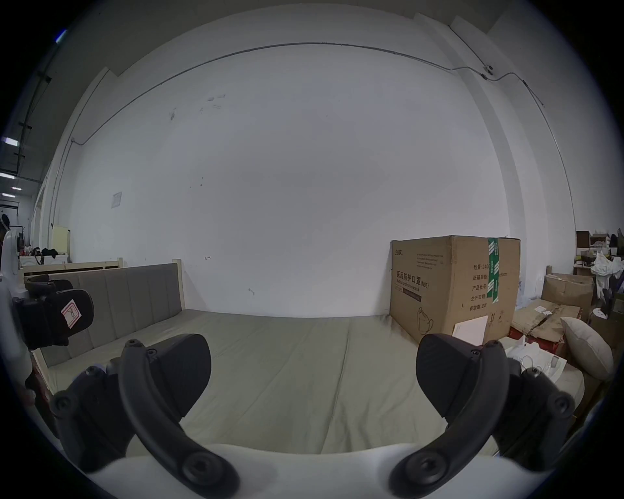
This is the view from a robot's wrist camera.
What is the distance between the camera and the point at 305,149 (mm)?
The point at 305,149 sits about 1160 mm away.
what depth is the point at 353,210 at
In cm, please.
115.6 cm from the camera.
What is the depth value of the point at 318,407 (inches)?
I'd say 15.2 in.
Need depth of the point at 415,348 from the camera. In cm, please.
66.1 cm or so.
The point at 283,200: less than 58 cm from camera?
nope
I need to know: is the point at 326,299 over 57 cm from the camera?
yep
